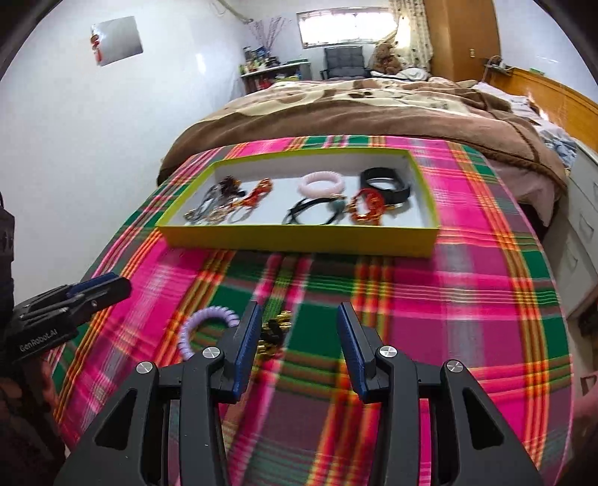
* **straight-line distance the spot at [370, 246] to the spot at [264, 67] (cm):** 289.1
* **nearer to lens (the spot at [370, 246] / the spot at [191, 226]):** spot at [370, 246]
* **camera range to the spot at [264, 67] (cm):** 205.2
